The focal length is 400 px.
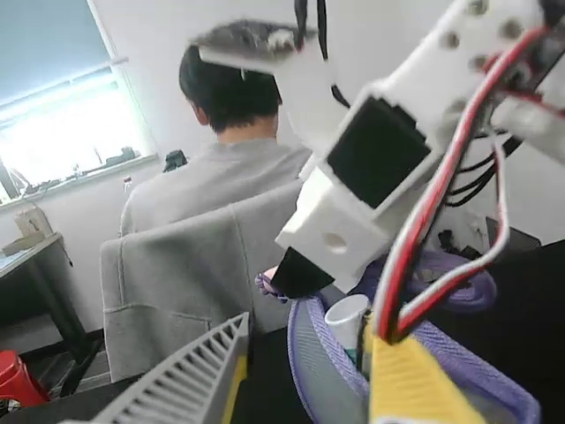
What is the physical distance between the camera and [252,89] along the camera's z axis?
0.750 metres

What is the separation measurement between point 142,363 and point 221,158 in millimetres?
374

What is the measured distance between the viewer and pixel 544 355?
1.257ft

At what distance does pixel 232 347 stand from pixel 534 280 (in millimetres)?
513

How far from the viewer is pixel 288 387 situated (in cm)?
45.0

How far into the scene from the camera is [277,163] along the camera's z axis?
727mm

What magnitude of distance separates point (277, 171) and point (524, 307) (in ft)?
1.389

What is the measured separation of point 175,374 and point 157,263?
23.14 inches

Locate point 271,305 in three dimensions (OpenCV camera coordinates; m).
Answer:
(-0.003, 0.166, 0.682)

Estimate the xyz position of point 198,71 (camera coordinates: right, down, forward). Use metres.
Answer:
(-0.137, -0.248, 0.735)

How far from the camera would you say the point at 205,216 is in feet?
2.171

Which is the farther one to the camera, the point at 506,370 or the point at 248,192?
the point at 248,192

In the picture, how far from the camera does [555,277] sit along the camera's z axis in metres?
0.483

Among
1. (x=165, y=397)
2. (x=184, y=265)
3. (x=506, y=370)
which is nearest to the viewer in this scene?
(x=165, y=397)

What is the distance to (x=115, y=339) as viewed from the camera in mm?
661

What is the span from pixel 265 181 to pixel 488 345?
42.5 centimetres

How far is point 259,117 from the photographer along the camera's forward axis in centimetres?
77.0

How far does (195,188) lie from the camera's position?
705mm

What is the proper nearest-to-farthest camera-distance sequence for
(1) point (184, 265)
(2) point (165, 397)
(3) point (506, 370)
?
(2) point (165, 397) < (3) point (506, 370) < (1) point (184, 265)

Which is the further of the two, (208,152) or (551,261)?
(208,152)

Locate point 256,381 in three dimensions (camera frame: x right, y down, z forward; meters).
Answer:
(-0.020, 0.205, 0.476)

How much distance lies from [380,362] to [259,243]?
0.568 m

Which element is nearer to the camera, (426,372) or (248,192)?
(426,372)
